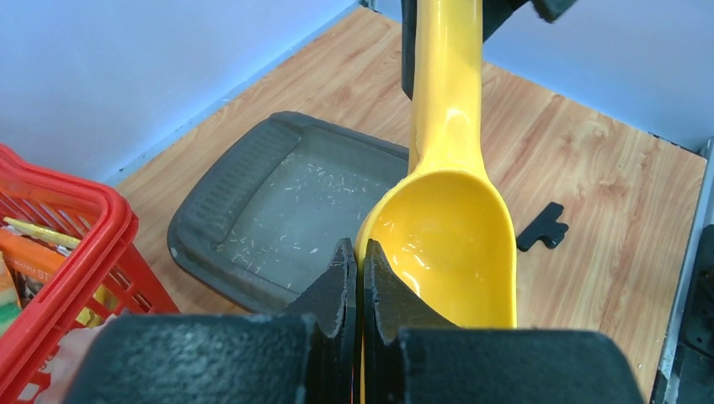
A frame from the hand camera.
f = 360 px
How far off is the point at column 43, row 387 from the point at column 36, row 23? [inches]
I get 14.8 inches.
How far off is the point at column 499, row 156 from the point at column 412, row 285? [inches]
I get 19.2 inches.
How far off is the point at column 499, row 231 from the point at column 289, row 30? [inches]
I get 26.7 inches.
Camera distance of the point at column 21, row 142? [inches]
I'd estimate 16.7 inches.
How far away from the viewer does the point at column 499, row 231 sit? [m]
Around 0.134 meters.
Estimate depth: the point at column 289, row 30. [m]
Estimated at 0.688 meters.
